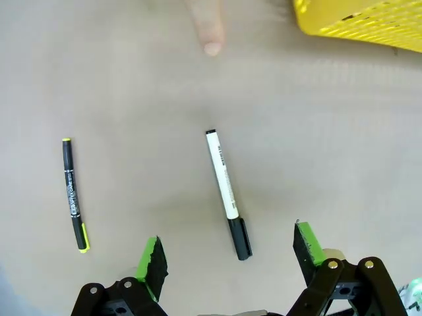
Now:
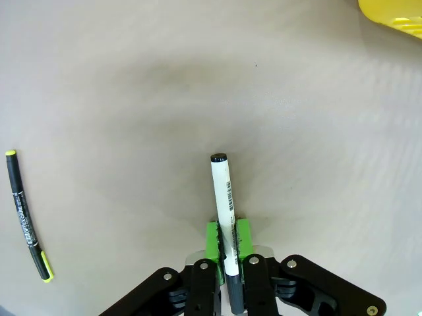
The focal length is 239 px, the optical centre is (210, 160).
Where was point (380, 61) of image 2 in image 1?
[318, 60]
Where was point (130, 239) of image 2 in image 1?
[159, 198]
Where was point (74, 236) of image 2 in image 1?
[114, 203]
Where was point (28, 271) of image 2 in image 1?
[63, 250]
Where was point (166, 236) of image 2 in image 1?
[186, 192]
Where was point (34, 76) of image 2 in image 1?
[89, 85]
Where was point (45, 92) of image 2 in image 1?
[98, 96]
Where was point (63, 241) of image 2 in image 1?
[103, 209]
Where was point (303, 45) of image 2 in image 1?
[264, 57]
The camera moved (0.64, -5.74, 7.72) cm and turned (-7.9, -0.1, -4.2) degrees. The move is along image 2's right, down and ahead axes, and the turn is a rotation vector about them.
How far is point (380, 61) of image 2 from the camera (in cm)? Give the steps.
Same point in image 1: (318, 60)
Lens distortion: too large to triangulate
Depth ≈ 12.1 cm
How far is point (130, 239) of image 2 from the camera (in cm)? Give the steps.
Same point in image 1: (159, 198)
Lens distortion: too large to triangulate
Depth ≈ 16.5 cm
